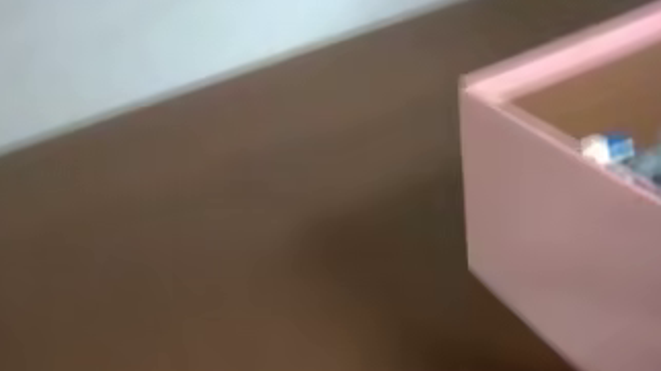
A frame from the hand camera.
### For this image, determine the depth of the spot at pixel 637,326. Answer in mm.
245mm

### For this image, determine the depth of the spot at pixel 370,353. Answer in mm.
308mm

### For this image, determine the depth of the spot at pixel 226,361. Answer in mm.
316mm

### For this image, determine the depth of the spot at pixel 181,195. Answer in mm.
449mm

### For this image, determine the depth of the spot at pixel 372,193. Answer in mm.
413mm

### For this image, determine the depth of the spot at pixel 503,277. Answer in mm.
317mm

